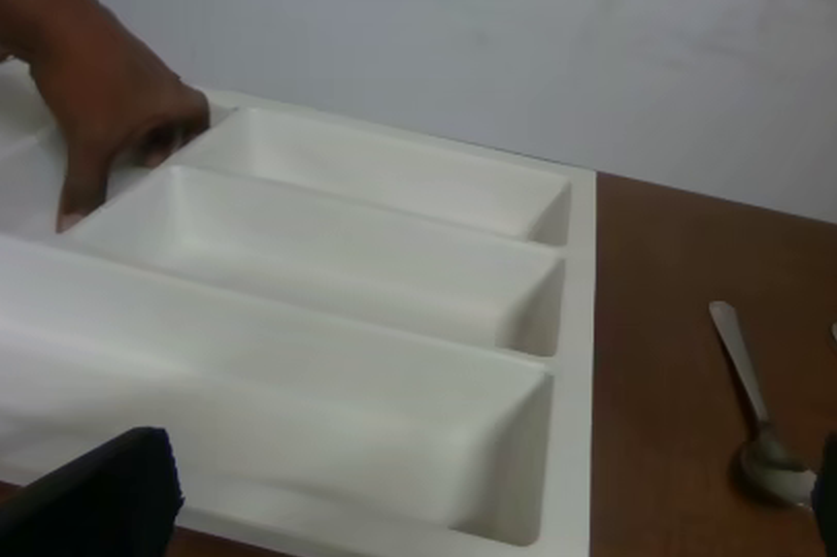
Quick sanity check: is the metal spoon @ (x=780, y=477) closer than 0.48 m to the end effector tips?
Yep.
